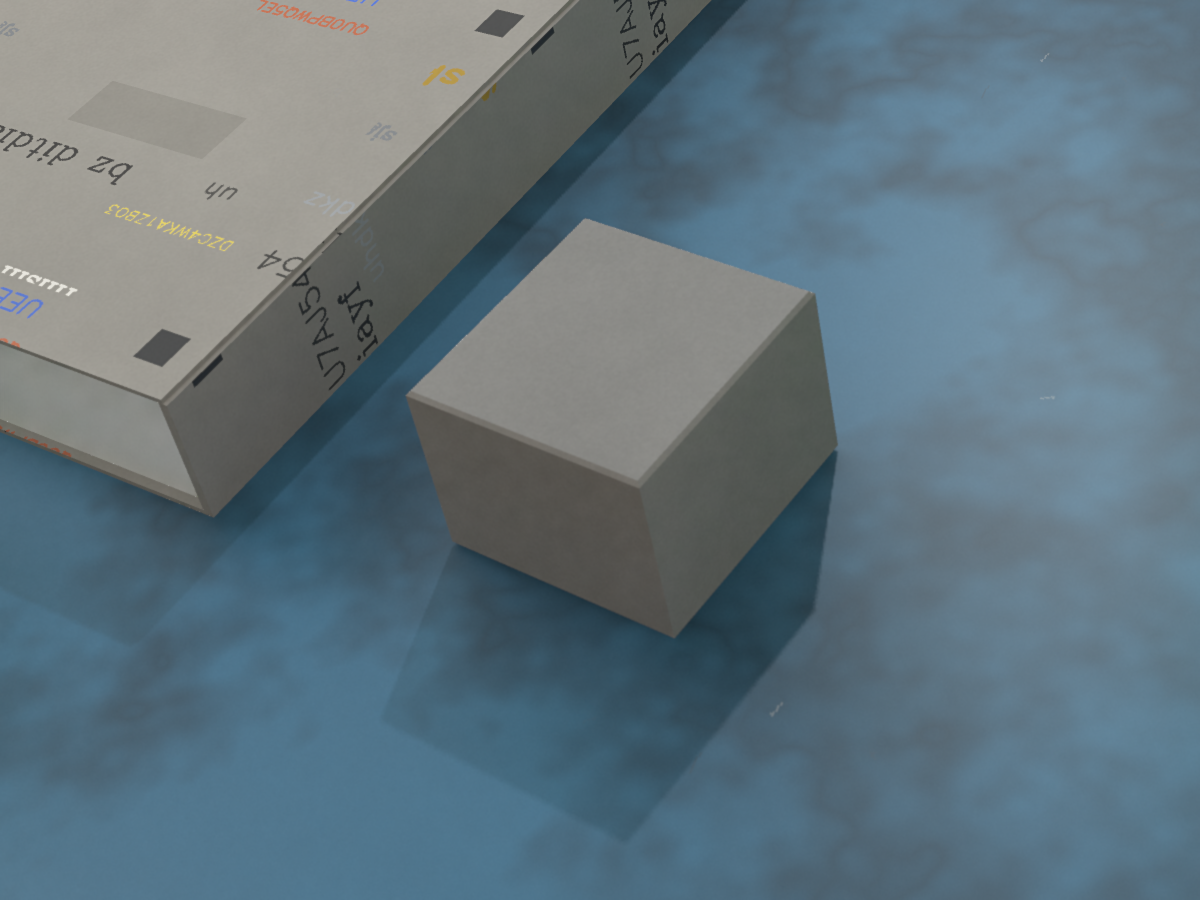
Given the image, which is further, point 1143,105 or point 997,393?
point 1143,105

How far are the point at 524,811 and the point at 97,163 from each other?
0.163 meters

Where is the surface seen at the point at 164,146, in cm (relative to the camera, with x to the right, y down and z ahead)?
(-8.1, -5.7, 43.6)

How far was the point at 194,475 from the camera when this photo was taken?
1.294 ft

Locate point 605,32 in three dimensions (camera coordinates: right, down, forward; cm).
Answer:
(0.1, -8.2, 45.9)

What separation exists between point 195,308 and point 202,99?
0.063 m

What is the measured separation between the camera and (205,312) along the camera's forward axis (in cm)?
39.7

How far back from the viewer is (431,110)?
0.429m

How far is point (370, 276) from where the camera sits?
41.8cm

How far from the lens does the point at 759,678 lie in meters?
0.354

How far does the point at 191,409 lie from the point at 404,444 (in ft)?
0.127

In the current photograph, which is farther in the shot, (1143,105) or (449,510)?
(1143,105)

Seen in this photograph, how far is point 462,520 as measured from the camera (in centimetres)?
37.9

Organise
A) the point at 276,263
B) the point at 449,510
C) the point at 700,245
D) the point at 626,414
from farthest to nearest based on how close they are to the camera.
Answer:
the point at 700,245
the point at 276,263
the point at 449,510
the point at 626,414

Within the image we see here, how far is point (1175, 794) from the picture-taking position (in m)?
0.325

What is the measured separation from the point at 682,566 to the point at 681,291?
0.044 metres

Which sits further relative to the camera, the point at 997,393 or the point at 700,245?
the point at 700,245

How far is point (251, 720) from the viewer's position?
1.201 feet

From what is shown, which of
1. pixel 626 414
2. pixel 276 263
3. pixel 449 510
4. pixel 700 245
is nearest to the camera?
pixel 626 414

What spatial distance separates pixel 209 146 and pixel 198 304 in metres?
0.046

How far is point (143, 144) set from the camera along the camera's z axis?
17.23 inches

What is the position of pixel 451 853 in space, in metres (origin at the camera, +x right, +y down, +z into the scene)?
(-0.022, 0.059, 0.340)

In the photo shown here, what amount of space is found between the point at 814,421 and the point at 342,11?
144 mm
